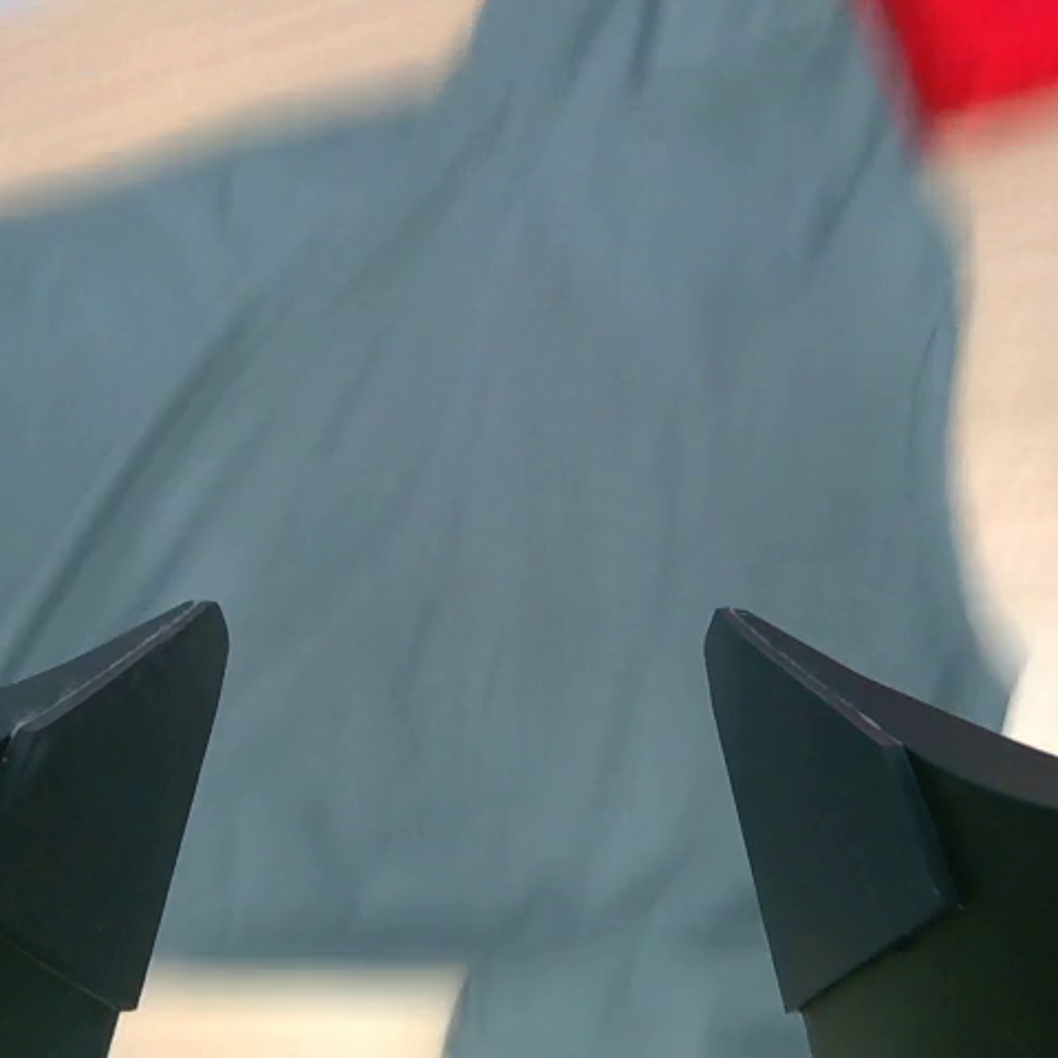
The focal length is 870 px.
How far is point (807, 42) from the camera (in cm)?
37.3
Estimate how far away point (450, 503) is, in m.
0.39
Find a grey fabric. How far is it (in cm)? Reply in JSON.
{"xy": [479, 386], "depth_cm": 39.1}
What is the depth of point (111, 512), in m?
0.43
